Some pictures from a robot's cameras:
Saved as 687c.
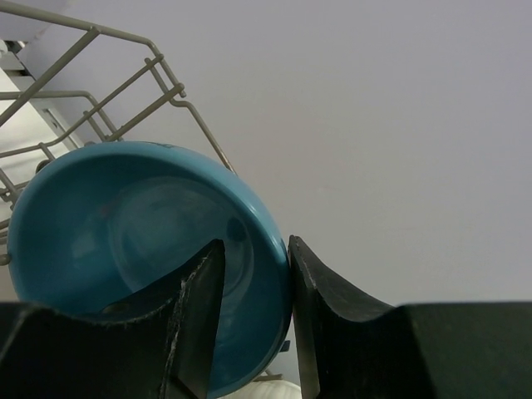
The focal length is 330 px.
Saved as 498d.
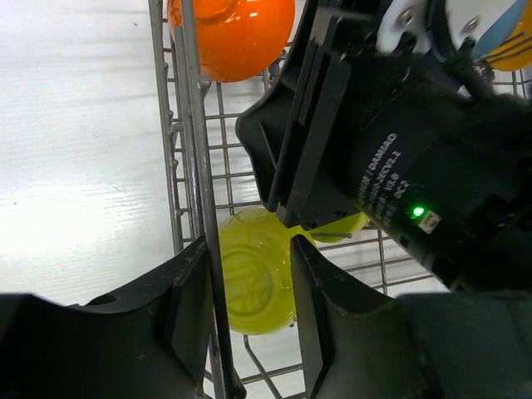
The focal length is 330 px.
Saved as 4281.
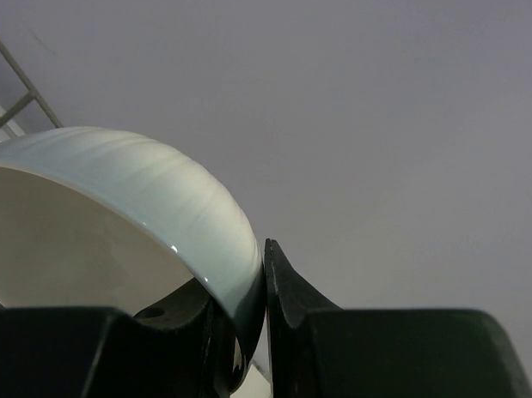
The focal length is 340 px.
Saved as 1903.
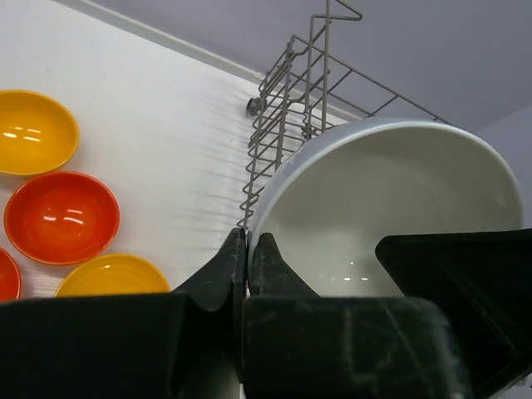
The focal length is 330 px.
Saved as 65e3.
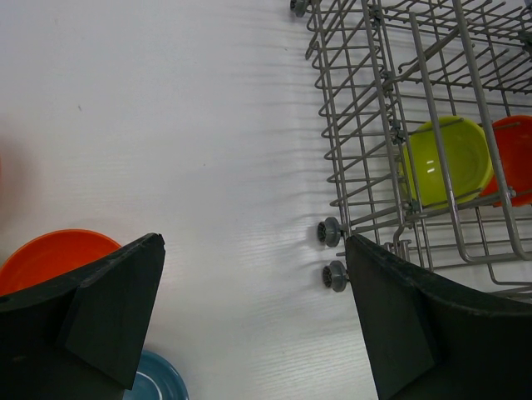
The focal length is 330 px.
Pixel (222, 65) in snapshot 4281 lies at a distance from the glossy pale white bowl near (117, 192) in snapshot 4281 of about 256 mm.
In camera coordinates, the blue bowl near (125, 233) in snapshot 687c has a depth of 167 mm.
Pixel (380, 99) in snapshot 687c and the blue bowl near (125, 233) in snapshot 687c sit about 281 mm from each other.
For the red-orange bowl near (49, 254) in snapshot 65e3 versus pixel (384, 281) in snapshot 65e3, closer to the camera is pixel (384, 281) in snapshot 65e3.
